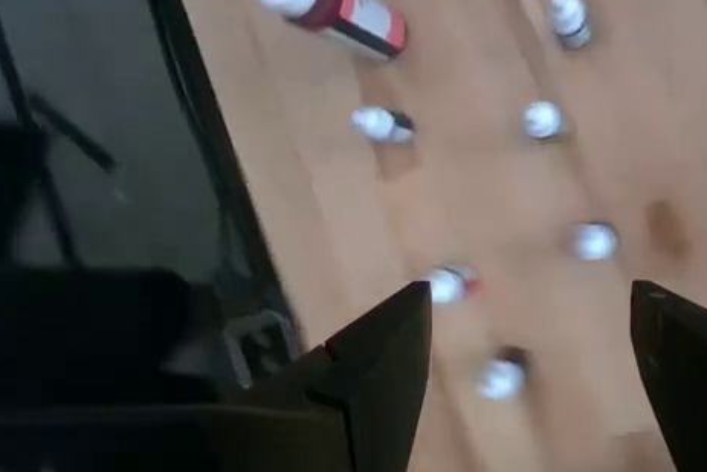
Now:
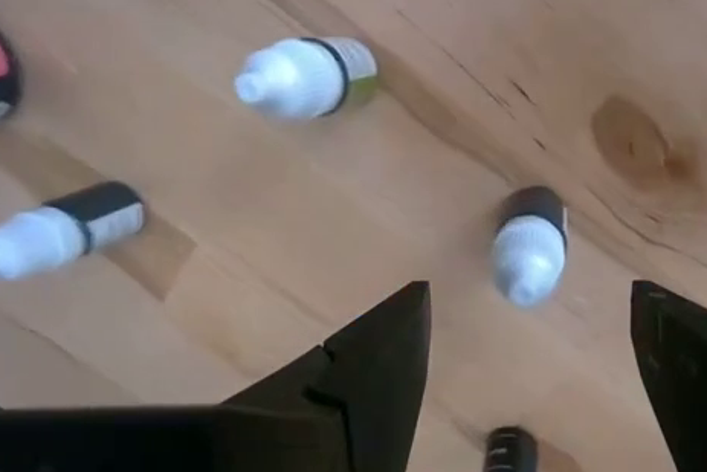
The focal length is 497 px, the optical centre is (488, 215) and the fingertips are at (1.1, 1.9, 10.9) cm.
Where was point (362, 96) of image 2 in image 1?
[555, 139]
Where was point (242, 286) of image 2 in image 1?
[429, 197]
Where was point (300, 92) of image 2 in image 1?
[546, 124]
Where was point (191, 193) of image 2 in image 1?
[439, 141]
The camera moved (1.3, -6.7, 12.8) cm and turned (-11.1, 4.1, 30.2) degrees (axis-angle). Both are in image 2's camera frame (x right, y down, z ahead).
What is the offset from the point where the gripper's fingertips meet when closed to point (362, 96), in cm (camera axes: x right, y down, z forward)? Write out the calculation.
Match in image 1: (555, 139)
Lens distortion: small
With the camera's turn undone = (555, 139) rotated by (11.1, -4.1, -30.2) degrees = (448, 25)
Disparity in x = 448 - 362 = 86 px
Pixels from centre = 448 - 488 = -40 px
Depth = (focal length · move right - pixels from centre · move ahead) / disparity = (497 · 1.3 - (-40) · 12.8) / 86 = (646.1 - (-512)) / 86 = 1158.1 / 86 = 13.5 cm
Right of the camera = (x - centre x) · depth / focal length = (362 - 488) · 13.5 / 497 = -3.4 cm
Down from the camera = (y - centre y) · depth / focal length = (96 - 215) · 13.5 / 497 = -3.2 cm
Offset = (right, down, depth) - fingertips = (-3.4, -3.2, 13.5) - (1.1, 1.9, 10.9) = (-4.5, -5.1, 2.6) cm
If I closed now, would that point be between the fingertips? no
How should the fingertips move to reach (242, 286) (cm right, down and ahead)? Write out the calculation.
Match in image 1: (429, 197)
Lens distortion: small
With the camera's turn undone = (429, 197) rotated by (11.1, -4.1, -30.2) degrees = (366, 145)
Disparity in y = 145 - 286 = -141 px
Pixels from centre = 145 - 215 = -70 px
Depth = (focal length · move down - pixels from centre · move ahead) / disparity = (497 · (-6.7) - (-70) · 12.8) / (-141) = (-3329.9 - (-896)) / (-141) = -2433.9 / (-141) = 17.3 cm
Right of the camera = (x - centre x) · depth / focal length = (242 - 488) · 17.3 / 497 = -8.6 cm
Down from the camera = (y - centre y) · depth / focal length = (286 - 215) · 17.3 / 497 = 2.5 cm
Offset = (right, down, depth) - fingertips = (-8.6, 2.5, 17.3) - (1.1, 1.9, 10.9) = (-9.7, 0.6, 6.4) cm
If I closed now, would that point be between the fingertips? no
